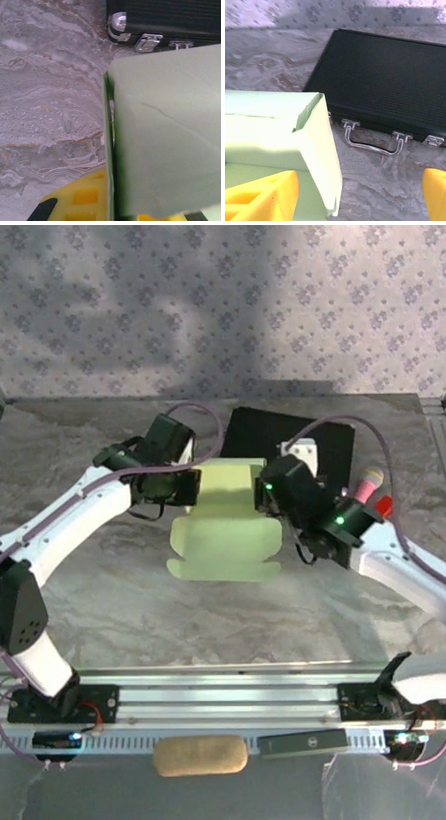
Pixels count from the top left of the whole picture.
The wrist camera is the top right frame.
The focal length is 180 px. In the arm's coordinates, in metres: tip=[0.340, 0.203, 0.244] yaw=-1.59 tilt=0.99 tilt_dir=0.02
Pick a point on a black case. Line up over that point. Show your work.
Black case: at (395, 87)
Where the gripper would land: (370, 205)
Offset right in the picture ≈ 0.054 m
Offset up in the picture ≈ 0.182 m
Picture right, in the arm's axes = (cos(yaw), sin(yaw)) = (cos(-1.59), sin(-1.59)) = (-0.019, -1.000)
Picture up, in the arm's axes = (-sin(yaw), cos(yaw)) = (1.000, -0.019)
Move = offset right × picture right + offset up × picture up = 0.054 × (-0.019, -1.000) + 0.182 × (1.000, -0.019) = (0.181, -0.057) m
Goal = tip + move = (0.340, 0.203) + (0.181, -0.057) = (0.521, 0.146) m
Distance to move = √(0.181² + (-0.057)²) = 0.190 m
Lined up already (within 0.02 m)? 0.190 ≥ 0.02, so no
